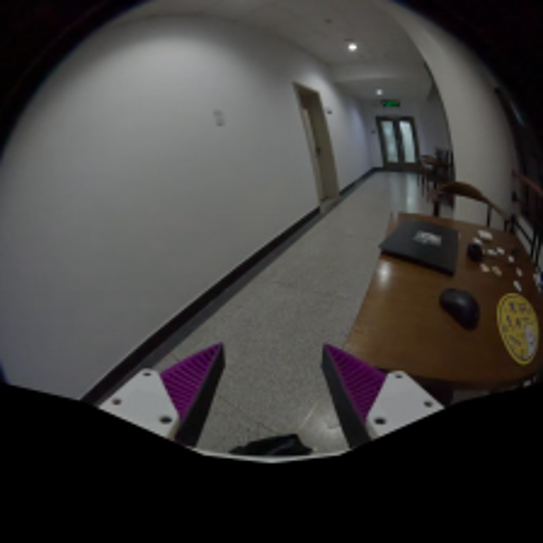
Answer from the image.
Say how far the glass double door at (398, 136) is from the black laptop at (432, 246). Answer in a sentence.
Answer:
That's roughly 711.6 cm.
